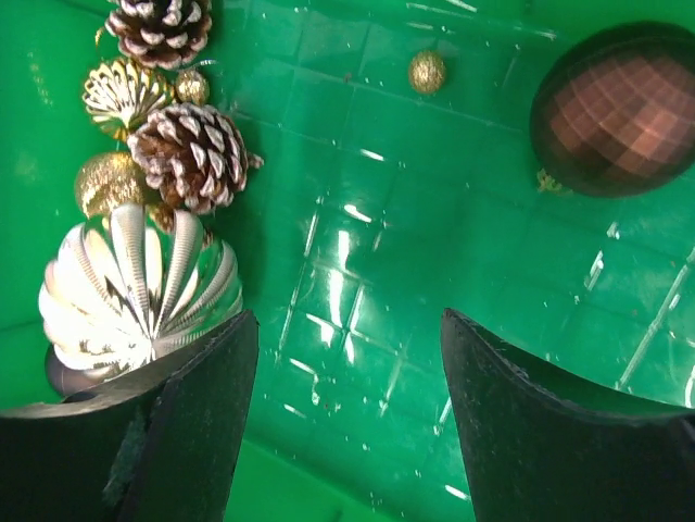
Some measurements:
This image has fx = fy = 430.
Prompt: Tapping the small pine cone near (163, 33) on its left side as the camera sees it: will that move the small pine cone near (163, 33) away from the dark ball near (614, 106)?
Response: No.

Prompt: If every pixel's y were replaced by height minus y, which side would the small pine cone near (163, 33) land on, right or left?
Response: Left.

